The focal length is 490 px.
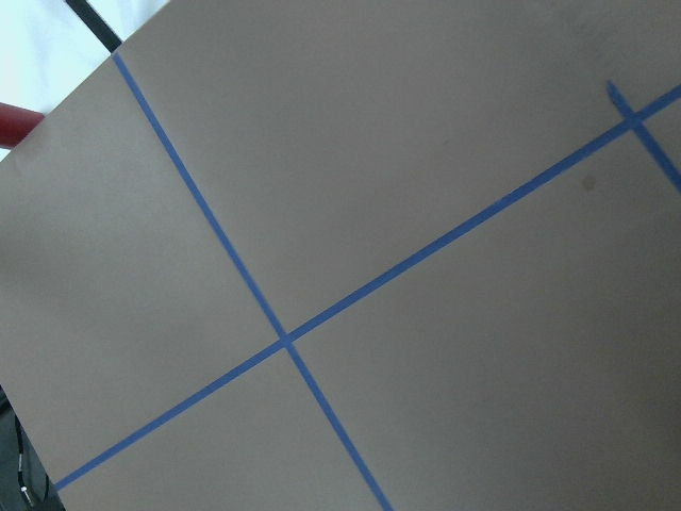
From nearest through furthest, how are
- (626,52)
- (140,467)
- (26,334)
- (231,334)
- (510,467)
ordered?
1. (626,52)
2. (510,467)
3. (231,334)
4. (140,467)
5. (26,334)

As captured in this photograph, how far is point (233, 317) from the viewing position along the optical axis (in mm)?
547

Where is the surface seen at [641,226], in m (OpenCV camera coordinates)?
(0.260, -0.028, 0.429)

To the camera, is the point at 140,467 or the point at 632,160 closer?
the point at 632,160

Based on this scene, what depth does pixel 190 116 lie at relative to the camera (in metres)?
0.549

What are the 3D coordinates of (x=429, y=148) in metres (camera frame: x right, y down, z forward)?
(0.085, -0.106, 0.477)

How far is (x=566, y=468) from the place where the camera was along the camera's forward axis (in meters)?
0.456

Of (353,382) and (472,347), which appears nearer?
(472,347)

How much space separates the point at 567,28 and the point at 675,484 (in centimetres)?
41.3

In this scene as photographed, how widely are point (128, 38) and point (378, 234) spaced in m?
0.364

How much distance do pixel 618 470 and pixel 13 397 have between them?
708 millimetres

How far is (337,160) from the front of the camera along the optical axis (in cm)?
50.4

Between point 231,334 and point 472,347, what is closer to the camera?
point 472,347

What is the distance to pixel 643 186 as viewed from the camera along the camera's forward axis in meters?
0.427

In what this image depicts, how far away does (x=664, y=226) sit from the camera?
0.424 metres

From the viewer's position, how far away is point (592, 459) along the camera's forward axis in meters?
0.450

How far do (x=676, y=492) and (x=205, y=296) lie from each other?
49.1cm

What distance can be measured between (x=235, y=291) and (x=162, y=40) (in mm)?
293

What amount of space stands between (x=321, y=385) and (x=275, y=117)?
0.287 metres

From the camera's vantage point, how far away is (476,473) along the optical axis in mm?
481

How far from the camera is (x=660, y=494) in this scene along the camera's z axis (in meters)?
0.434

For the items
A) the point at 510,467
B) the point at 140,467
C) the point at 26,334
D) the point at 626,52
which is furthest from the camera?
the point at 26,334

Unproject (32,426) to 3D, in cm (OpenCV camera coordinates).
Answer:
(-40.0, 21.8, 63.8)
